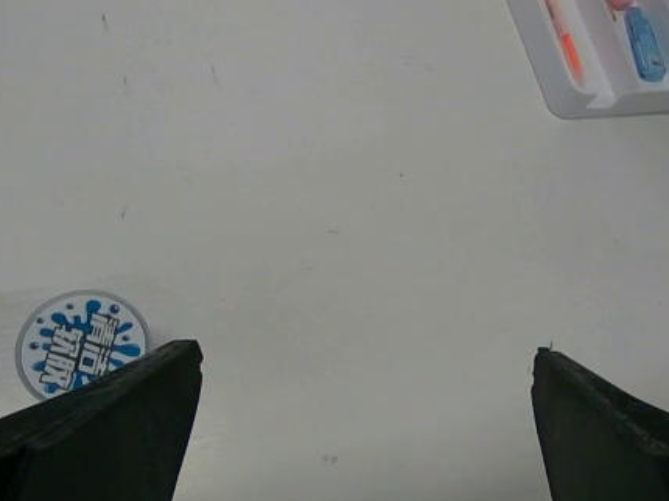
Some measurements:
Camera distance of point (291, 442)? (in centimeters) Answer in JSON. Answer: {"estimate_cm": 38.5}
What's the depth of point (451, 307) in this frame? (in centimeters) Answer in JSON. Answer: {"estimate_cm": 44.6}
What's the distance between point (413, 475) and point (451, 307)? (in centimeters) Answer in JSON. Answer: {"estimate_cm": 12.5}
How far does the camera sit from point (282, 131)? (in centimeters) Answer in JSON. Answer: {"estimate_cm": 47.2}
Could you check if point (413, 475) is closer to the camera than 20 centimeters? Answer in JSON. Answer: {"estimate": false}
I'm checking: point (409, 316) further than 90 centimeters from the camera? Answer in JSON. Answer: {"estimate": false}
